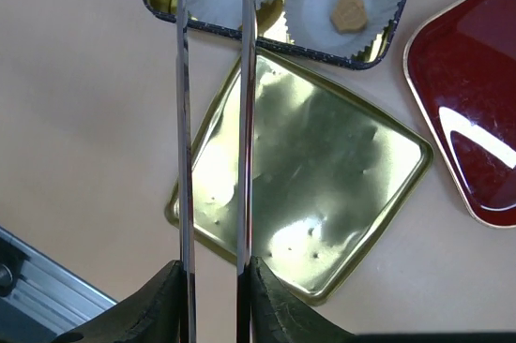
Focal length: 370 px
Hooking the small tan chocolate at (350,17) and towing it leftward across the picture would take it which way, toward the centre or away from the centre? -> toward the centre
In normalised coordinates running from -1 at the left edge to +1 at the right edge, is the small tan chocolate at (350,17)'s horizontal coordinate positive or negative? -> positive
